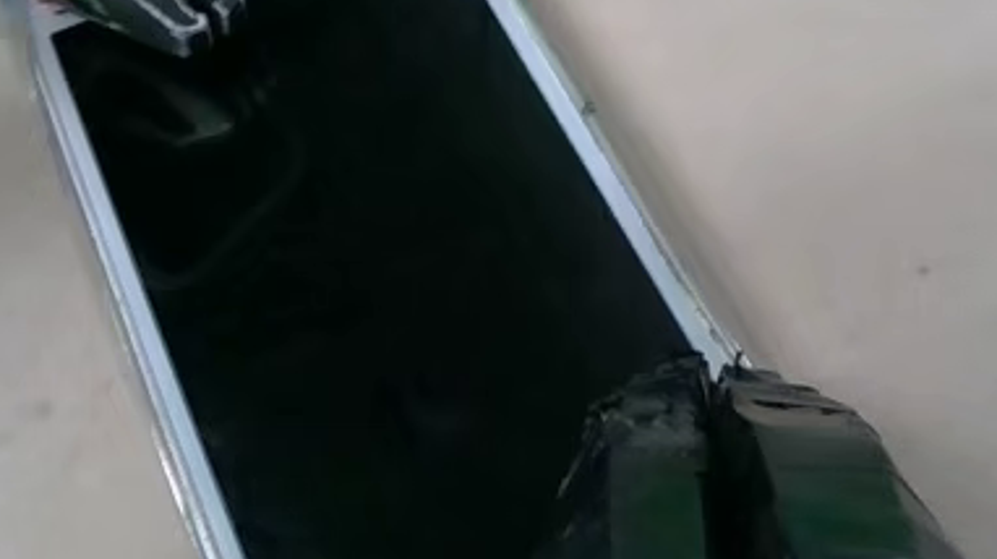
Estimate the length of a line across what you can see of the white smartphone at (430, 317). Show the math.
Actual size ≈ 5.7 cm
Edge pixels: (158, 426), (650, 230)
Size in the image = √((650 − 158)² + (426 − 230)²) = 530 px
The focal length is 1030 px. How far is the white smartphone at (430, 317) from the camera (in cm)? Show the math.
Depth = focal length × actual size / size in the image = 1030 × 5.7 / 530 = 11.1 cm
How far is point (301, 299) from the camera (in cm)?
11.3
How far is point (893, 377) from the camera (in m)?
0.114
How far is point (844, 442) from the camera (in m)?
0.074
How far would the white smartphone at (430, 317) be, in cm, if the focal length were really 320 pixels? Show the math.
Depth = focal length × actual size / size in the image = 320 × 5.7 / 530 = 3.4 cm
